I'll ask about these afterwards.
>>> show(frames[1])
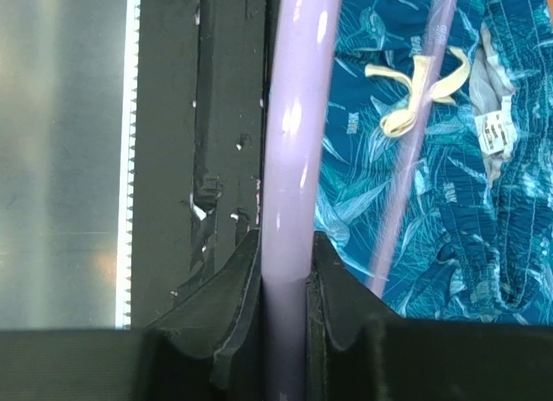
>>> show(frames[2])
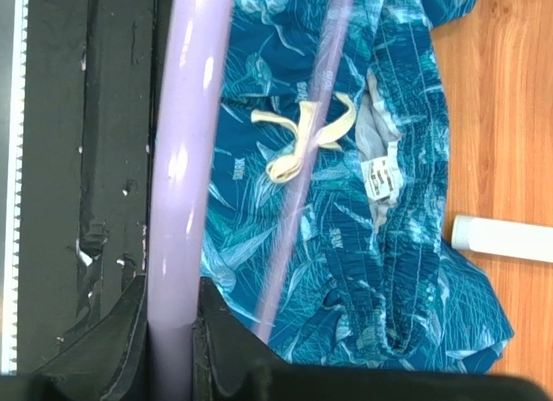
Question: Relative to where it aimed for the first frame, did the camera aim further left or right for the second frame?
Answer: right

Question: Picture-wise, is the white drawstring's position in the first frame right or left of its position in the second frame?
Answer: right

